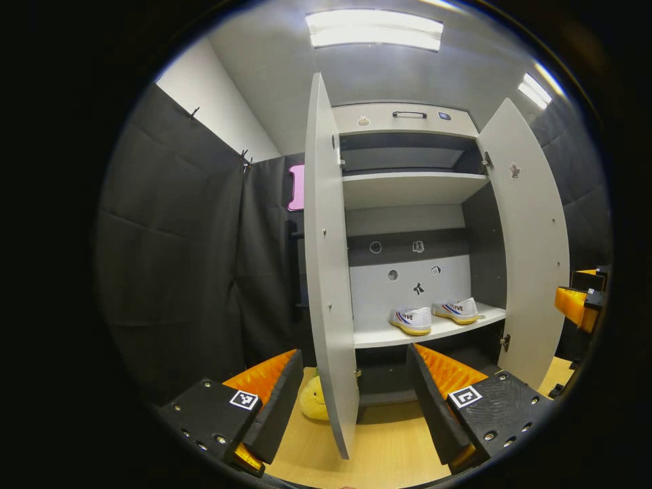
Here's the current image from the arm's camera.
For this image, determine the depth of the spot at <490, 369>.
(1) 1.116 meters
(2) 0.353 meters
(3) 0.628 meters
(2)
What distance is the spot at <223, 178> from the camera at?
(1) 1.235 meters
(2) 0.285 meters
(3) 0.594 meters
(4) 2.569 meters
(1)
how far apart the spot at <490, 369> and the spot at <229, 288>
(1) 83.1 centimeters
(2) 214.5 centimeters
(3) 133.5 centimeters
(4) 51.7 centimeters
(3)
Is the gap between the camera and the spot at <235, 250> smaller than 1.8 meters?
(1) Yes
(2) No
(1)
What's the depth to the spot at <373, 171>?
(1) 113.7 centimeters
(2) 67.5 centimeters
(2)
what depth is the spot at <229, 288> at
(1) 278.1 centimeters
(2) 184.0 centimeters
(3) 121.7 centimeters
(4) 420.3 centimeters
(3)
